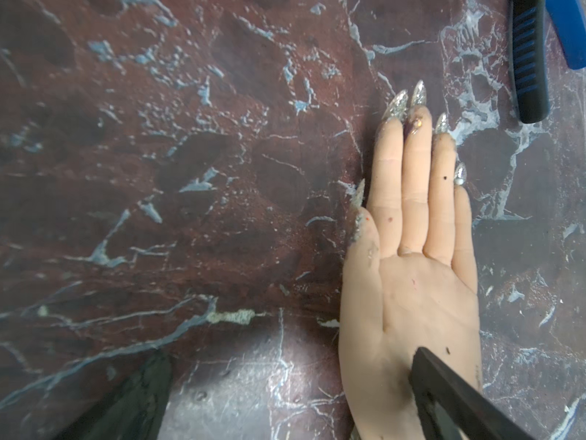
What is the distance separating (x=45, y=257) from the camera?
3.24 inches

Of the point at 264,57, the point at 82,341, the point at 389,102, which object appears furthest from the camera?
the point at 389,102

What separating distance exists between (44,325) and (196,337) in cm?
5.0

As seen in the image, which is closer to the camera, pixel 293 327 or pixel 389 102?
pixel 293 327

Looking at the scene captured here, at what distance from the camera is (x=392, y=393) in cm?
9.5

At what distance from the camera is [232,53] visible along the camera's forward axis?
0.358 ft

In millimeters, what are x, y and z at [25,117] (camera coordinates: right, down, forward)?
(-89, -32, 80)

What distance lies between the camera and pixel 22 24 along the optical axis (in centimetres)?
8.0

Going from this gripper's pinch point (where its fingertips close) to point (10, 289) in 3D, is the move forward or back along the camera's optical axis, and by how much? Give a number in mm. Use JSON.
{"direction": "back", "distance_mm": 17}

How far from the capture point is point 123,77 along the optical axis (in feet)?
0.30

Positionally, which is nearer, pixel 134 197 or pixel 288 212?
pixel 134 197

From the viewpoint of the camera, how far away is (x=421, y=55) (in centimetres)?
16.1

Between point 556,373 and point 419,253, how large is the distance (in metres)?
0.25

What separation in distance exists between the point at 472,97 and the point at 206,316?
22.4 centimetres

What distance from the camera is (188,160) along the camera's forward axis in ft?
0.33

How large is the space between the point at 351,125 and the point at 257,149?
5.7 cm

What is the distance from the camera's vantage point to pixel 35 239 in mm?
81

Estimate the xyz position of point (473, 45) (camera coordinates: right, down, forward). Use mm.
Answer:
(135, -122, 185)

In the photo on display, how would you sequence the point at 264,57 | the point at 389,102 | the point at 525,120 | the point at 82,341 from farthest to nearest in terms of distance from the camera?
the point at 525,120 → the point at 389,102 → the point at 264,57 → the point at 82,341

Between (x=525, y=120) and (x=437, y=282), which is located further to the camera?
(x=525, y=120)

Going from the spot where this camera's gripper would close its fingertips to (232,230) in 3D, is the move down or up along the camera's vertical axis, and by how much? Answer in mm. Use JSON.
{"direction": "up", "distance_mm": 46}

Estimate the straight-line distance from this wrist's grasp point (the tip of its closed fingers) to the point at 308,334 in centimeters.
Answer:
3.2

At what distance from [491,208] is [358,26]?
0.16 m

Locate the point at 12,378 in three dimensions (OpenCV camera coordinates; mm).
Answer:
(-92, 48, 79)

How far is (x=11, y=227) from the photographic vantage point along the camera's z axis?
7.8 cm

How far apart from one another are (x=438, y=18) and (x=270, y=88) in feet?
0.46

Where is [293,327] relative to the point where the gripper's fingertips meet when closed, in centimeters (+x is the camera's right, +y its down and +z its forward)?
(0.2, 0.0, 2.6)
